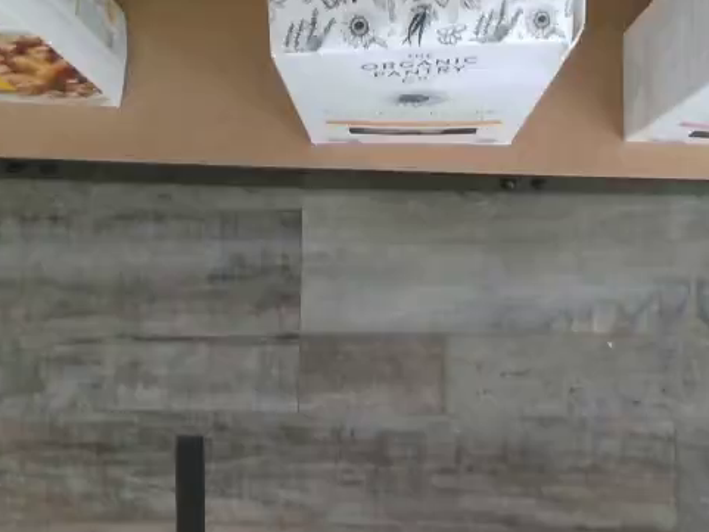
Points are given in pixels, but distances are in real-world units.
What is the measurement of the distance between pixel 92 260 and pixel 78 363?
6.9 cm

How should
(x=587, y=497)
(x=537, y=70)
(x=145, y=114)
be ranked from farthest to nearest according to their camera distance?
(x=587, y=497) → (x=145, y=114) → (x=537, y=70)

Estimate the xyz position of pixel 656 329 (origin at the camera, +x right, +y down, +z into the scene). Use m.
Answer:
(0.200, 0.042, 0.585)

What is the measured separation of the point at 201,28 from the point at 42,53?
12.4 cm

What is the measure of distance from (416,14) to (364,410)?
313mm

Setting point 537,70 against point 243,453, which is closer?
point 537,70

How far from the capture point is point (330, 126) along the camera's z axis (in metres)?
0.48

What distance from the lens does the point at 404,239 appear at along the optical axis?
0.60m

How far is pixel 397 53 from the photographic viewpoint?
355mm

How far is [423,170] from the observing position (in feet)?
1.74

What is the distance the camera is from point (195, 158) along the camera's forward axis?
21.04 inches

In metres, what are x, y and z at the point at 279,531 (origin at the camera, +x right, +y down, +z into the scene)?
(-0.049, 0.174, 0.588)

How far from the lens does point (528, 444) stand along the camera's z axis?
583mm

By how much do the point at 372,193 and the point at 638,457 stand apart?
0.25 metres

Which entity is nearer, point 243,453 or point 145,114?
point 145,114

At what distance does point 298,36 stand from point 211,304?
287 mm

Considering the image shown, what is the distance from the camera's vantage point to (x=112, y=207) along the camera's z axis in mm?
610

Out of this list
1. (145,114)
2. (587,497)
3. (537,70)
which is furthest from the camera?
(587,497)

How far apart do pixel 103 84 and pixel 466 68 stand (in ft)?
0.75

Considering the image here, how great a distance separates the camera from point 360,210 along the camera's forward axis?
0.60m

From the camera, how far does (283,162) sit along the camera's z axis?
532 mm

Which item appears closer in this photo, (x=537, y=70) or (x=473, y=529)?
(x=537, y=70)

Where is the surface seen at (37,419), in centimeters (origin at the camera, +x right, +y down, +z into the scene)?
(-21.0, 10.2, 60.1)
